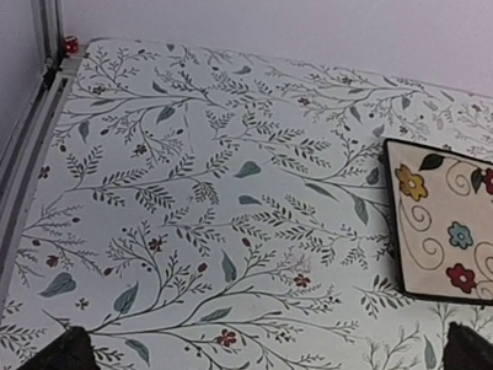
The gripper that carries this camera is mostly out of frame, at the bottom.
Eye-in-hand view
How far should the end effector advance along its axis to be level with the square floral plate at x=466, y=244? It's 28.0 centimetres.
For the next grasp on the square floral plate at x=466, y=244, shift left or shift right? From what I can see, right.
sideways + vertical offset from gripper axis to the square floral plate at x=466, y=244 You'd move 22.5 centimetres right and 20.3 centimetres down.
